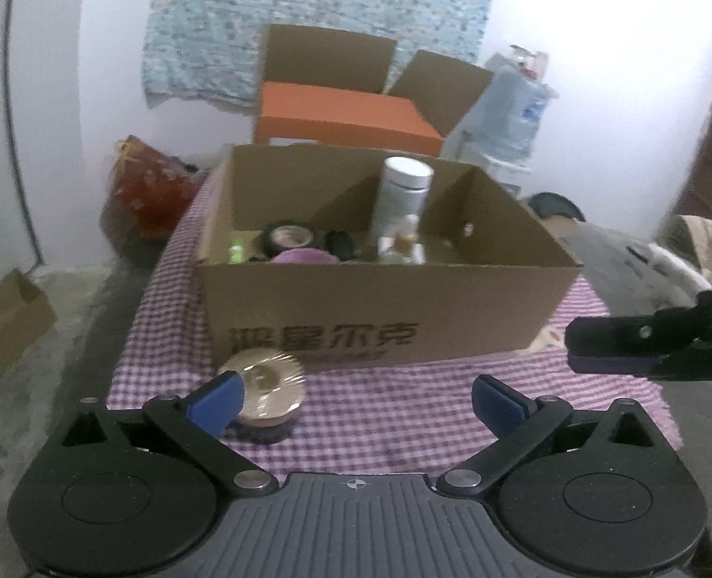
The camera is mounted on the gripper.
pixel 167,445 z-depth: 3 in
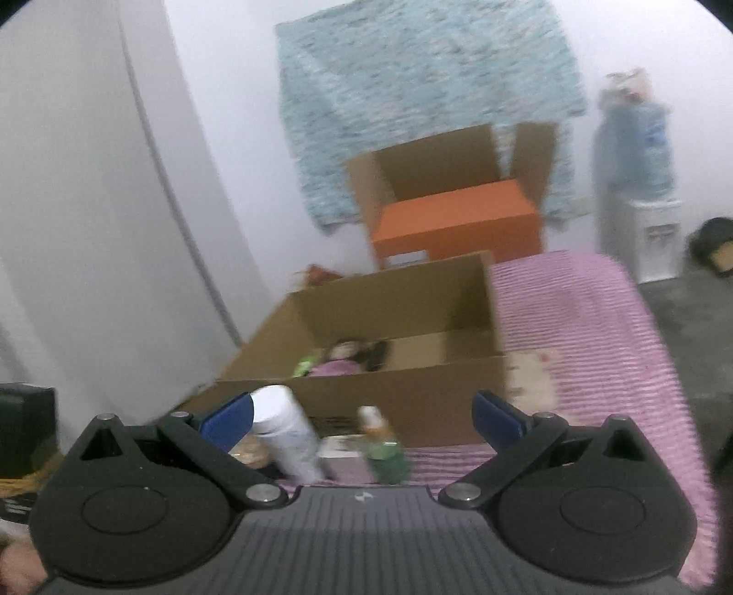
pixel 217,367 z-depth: 55 in
